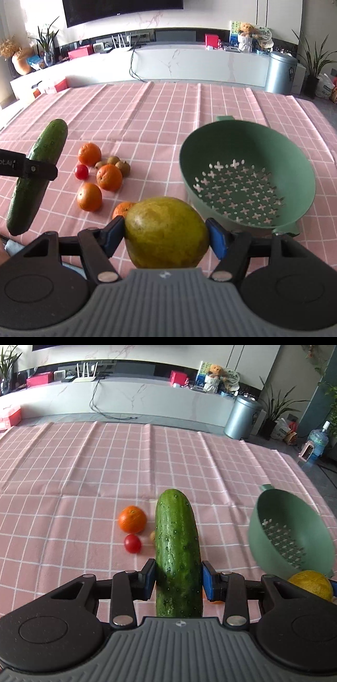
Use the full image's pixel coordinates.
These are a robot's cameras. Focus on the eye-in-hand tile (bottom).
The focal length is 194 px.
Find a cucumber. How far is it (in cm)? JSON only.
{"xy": [177, 552], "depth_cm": 13.5}
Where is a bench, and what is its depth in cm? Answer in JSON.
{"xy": [49, 500], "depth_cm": 30.8}
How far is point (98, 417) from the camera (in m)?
1.40
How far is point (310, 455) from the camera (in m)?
1.82
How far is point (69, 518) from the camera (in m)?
0.30
